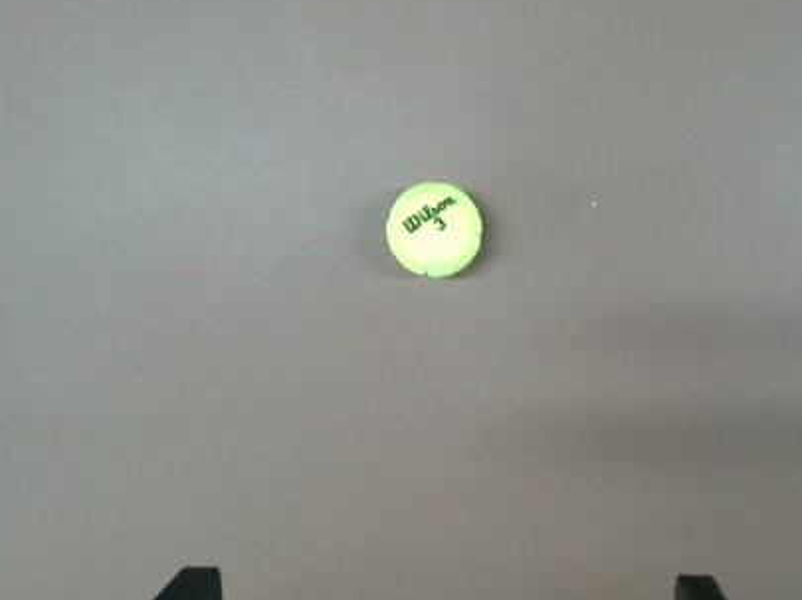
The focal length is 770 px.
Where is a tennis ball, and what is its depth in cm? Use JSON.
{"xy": [436, 220], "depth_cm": 53.5}
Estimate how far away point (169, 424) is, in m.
0.615
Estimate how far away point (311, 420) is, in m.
0.615
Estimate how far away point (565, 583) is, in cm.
63.2
